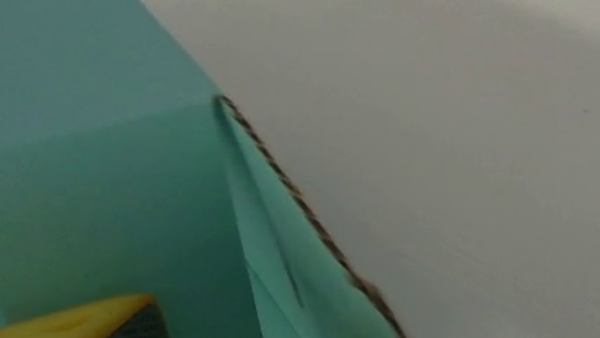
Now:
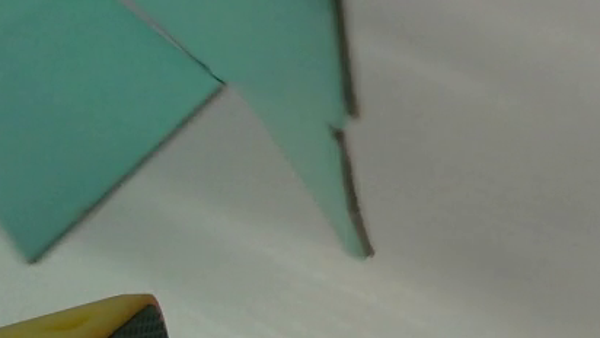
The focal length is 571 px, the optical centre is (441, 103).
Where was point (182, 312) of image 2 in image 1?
out of view
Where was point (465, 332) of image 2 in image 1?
out of view
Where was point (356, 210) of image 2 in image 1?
out of view
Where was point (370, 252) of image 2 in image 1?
out of view
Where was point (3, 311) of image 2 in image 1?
out of view
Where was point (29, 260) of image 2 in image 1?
out of view
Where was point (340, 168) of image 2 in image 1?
out of view
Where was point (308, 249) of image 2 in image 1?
out of view
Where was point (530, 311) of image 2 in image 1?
out of view
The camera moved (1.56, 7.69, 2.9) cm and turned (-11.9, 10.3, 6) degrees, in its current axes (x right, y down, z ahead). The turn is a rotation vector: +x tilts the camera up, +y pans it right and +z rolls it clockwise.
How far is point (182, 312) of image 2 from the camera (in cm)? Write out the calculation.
In image 1: out of view, so can't triangulate
Estimated depth ≈ 17.9 cm
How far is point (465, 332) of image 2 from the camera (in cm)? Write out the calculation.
In image 1: out of view, so can't triangulate
Estimated depth ≈ 17.5 cm
